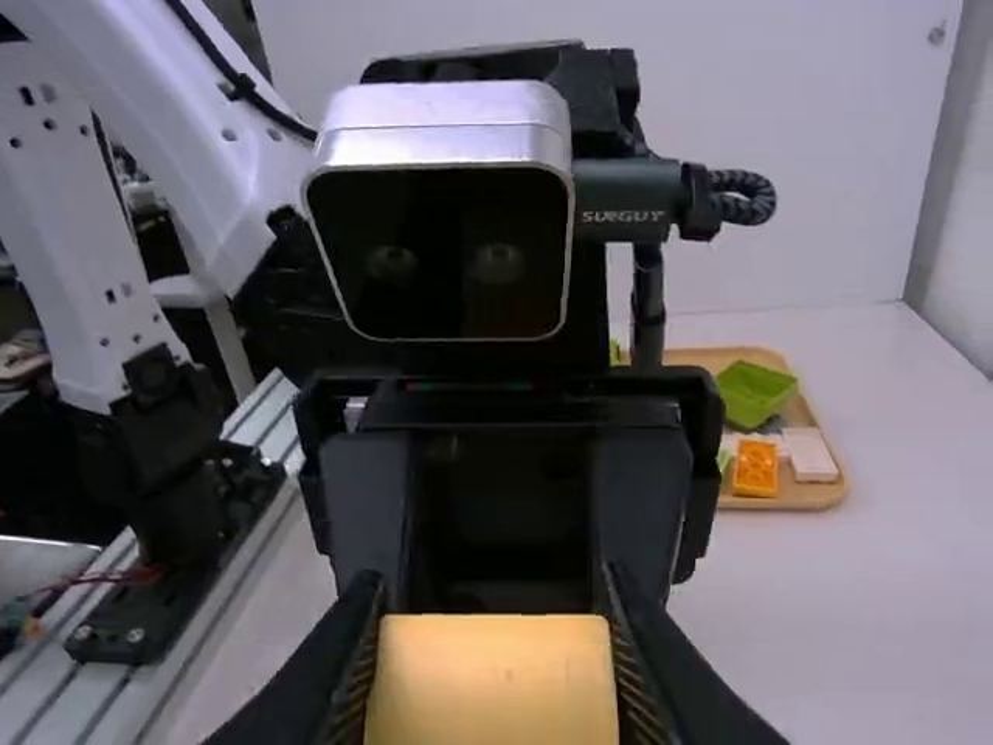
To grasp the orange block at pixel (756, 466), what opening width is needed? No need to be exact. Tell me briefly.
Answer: Roughly 3 cm.
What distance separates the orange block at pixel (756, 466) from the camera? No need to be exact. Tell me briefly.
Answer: Roughly 51 cm from the viewpoint.
